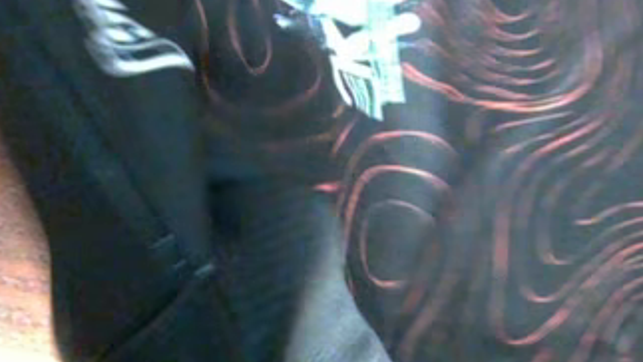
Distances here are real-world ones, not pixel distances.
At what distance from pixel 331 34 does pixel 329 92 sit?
19 mm

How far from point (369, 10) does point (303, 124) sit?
0.160 ft

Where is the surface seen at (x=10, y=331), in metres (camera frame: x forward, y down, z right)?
(0.155, 0.038, -0.079)

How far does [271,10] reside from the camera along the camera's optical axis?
0.203 meters

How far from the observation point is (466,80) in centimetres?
25.4

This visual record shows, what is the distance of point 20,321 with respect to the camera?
0.514ft

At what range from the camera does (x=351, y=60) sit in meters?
0.220

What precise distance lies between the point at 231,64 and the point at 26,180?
7.0 cm

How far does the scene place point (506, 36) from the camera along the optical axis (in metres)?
0.269

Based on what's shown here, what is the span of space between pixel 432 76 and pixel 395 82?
0.019 m

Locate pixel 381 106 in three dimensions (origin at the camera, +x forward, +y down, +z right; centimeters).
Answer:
(22.7, -2.6, 2.0)

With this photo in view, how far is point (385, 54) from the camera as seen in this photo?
229mm

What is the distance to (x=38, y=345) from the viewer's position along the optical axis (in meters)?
0.159

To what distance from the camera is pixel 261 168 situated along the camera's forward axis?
0.648ft

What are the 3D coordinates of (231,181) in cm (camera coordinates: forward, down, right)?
(19.1, 0.0, -2.7)

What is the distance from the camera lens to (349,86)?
8.64 inches
